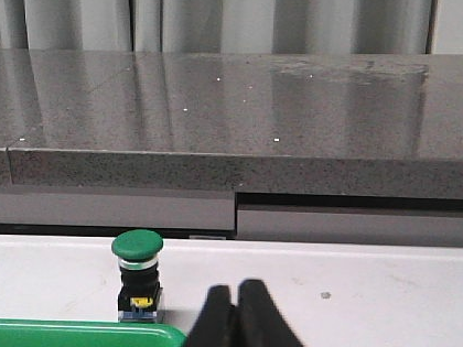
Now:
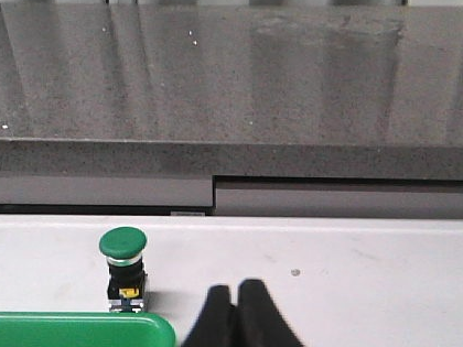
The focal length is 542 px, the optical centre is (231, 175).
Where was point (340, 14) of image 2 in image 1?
[363, 60]
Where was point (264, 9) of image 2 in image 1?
[287, 56]
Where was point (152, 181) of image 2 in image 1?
[171, 199]
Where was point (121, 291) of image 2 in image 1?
[133, 300]
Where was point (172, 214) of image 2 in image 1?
[191, 237]
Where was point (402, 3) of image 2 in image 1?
[426, 53]
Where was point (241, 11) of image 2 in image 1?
[265, 57]
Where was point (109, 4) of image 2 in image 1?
[134, 52]
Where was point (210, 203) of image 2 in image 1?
[231, 226]
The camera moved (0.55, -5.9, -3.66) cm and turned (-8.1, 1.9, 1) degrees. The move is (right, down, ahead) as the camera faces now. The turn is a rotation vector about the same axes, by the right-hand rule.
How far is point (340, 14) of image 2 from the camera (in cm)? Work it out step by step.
Same point in image 1: (363, 60)
Lens distortion: small
With the camera's turn undone = (363, 60) rotated by (8.1, -1.9, -1) degrees = (346, -24)
Parallax in y = -24 - 14 = -38 px
Pixels from centre = -24 - 175 = -199 px
Depth = (focal length * move down - pixels from centre * move ahead) / parallax = (542 * (-5.9) - (-199) * (-3.66)) / (-38) = (-3197.8 - 728.34) / (-38) = -3926.14 / (-38) = 103.3 cm
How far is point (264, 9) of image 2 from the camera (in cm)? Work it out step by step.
Same point in image 1: (287, 56)
Lens distortion: small
With the camera's turn undone = (287, 56) rotated by (8.1, -1.9, -1) degrees = (268, -28)
Parallax in y = -28 - 9 = -37 px
Pixels from centre = -28 - 175 = -203 px
Depth = (focal length * move down - pixels from centre * move ahead) / parallax = (542 * (-5.9) - (-203) * (-3.66)) / (-37) = (-3197.8 - 742.98) / (-37) = -3940.78 / (-37) = 106.5 cm
